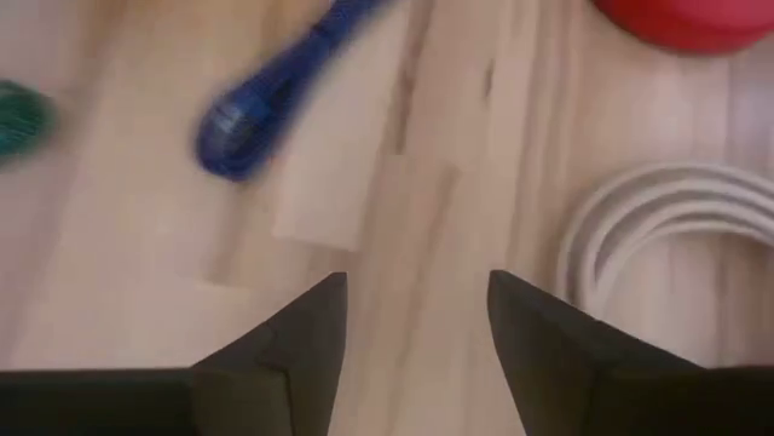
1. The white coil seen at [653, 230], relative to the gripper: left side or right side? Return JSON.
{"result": "right"}
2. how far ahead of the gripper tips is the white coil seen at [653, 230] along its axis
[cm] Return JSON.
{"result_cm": 8.5}
